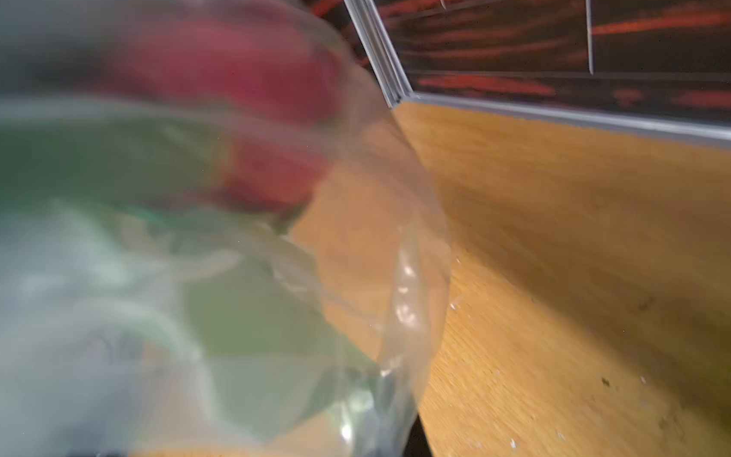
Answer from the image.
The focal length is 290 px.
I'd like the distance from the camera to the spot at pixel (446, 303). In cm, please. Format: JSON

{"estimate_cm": 30.5}

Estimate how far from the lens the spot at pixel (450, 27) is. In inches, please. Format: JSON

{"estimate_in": 19.0}

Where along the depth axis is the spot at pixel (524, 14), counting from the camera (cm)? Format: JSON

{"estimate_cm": 37.2}

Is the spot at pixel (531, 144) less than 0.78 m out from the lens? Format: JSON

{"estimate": true}

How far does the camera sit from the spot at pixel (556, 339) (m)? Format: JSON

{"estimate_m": 0.236}

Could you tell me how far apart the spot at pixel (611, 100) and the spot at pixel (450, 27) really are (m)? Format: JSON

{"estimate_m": 0.273}

